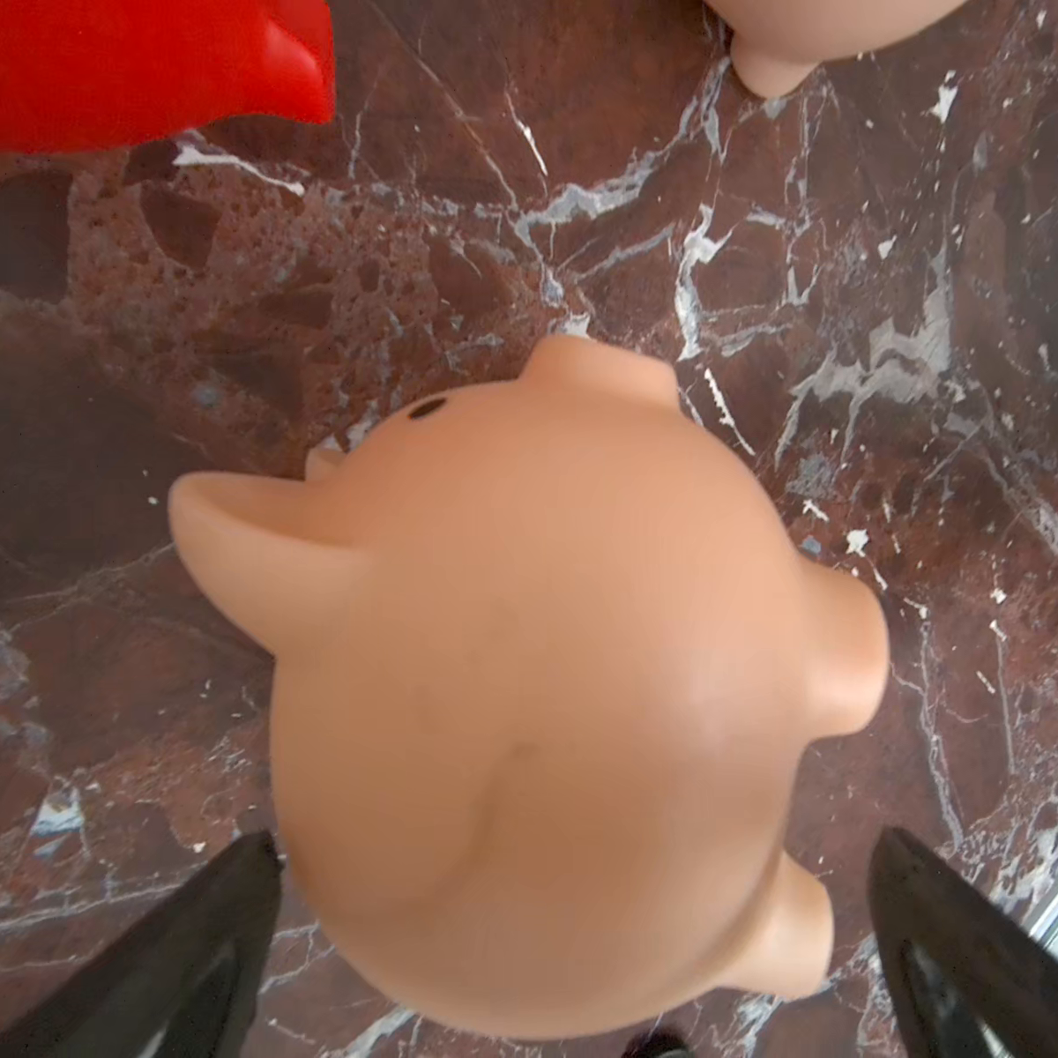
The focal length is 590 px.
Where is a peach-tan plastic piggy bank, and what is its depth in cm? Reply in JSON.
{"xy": [548, 622], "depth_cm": 7.9}
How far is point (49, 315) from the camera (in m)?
0.132
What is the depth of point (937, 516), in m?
0.229
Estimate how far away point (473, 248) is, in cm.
15.9
